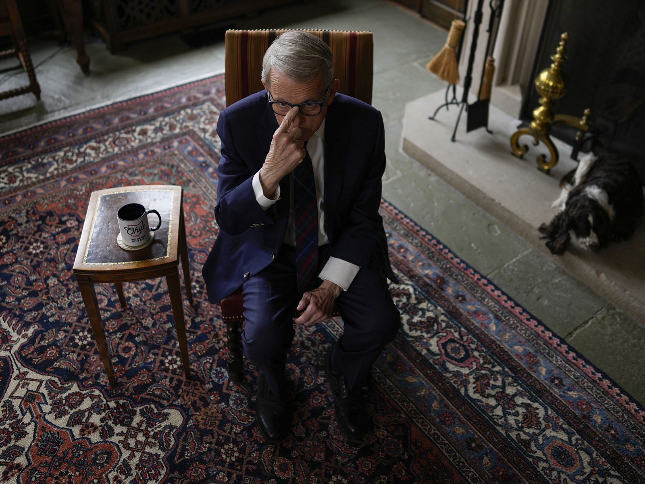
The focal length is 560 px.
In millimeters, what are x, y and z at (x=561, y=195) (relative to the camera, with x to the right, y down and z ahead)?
(1098, -214, 2614)

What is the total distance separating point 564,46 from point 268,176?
65.5 inches

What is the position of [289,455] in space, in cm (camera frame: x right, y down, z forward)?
(-11, 69, 181)

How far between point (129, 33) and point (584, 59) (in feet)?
9.60

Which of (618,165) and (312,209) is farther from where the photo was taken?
(618,165)

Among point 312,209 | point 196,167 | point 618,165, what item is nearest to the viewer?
point 312,209

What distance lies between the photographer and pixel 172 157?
9.90 feet

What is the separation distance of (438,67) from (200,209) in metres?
1.42

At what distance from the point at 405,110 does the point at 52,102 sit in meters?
2.15

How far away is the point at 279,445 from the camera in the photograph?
72.2 inches

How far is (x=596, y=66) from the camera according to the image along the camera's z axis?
2762 mm

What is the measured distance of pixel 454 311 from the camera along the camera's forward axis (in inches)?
90.5

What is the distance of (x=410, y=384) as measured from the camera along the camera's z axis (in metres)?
2.03

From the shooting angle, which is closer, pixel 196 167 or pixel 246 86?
pixel 246 86

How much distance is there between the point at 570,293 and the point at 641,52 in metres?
1.15

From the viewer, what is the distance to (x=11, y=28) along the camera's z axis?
10.2 ft

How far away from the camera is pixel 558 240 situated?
8.04ft

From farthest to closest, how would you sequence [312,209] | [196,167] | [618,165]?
[196,167]
[618,165]
[312,209]

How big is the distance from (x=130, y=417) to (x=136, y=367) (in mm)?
207

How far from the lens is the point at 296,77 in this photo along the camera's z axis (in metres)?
1.44

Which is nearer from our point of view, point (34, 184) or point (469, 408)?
point (469, 408)

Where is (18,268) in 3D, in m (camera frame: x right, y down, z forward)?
(-1.31, 0.11, 2.39)

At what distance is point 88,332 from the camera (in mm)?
2152
